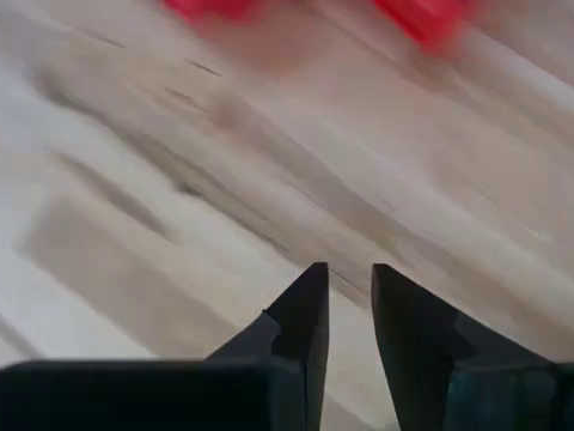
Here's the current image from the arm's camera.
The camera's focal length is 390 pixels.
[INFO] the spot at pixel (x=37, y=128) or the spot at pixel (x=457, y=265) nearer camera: the spot at pixel (x=457, y=265)
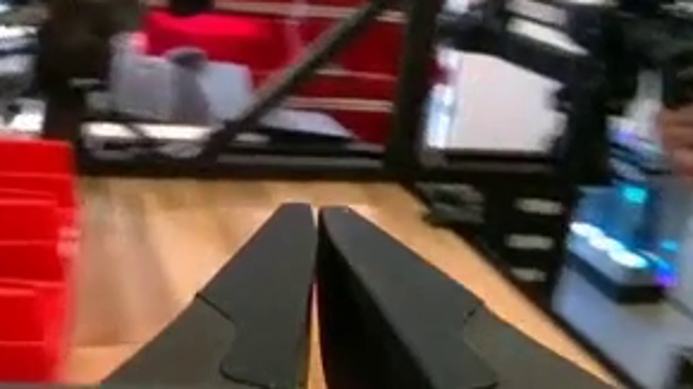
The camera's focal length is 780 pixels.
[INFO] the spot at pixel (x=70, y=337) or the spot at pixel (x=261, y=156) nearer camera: the spot at pixel (x=70, y=337)
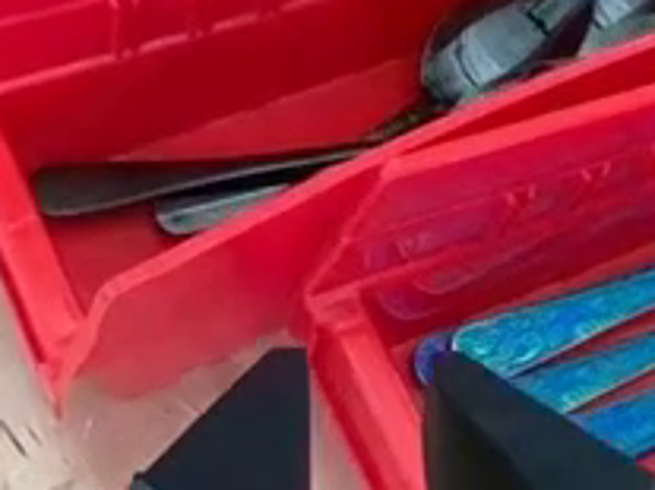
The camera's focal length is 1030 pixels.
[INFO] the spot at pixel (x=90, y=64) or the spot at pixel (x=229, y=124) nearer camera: the spot at pixel (x=90, y=64)
